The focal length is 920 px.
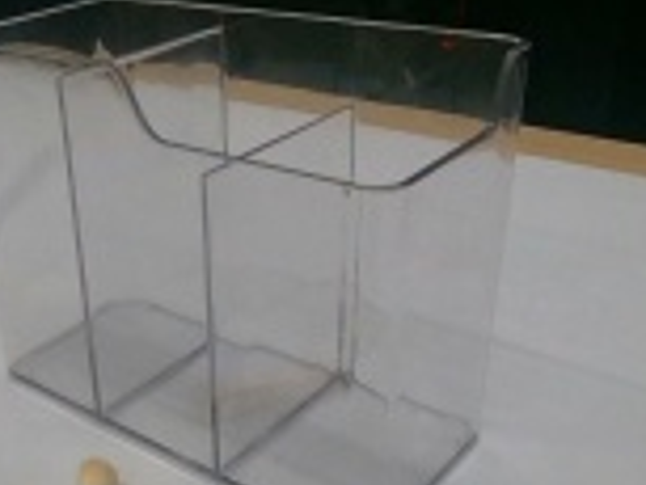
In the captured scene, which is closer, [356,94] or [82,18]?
[356,94]

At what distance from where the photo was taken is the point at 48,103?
0.207m

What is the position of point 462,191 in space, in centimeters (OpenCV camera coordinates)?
(2.6, -1.0, 18.9)

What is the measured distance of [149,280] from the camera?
0.209 meters

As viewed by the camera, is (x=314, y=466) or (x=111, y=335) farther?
(x=111, y=335)

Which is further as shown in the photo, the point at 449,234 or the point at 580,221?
the point at 580,221

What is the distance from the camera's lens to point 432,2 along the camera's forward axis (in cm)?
212.8

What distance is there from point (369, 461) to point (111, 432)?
0.267ft

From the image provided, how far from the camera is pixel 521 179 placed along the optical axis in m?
0.414

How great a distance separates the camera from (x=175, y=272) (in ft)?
0.668

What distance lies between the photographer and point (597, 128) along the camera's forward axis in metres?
1.825

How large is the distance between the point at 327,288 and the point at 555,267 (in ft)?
0.575

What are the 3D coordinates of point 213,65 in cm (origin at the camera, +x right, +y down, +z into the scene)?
(-3.0, -4.7, 24.5)

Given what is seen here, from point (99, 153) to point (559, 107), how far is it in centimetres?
180.7

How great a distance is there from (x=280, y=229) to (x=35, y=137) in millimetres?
72

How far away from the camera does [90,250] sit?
0.715 feet

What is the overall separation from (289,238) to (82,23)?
0.115m

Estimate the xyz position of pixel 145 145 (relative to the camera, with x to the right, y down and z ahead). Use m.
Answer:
(-0.038, -0.021, 0.193)

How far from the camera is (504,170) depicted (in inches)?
8.07

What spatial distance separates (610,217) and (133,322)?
22.2 centimetres

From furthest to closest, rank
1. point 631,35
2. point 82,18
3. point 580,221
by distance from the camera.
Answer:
point 631,35
point 580,221
point 82,18

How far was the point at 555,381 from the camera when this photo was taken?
0.271 m

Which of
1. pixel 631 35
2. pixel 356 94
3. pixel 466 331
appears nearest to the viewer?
pixel 466 331
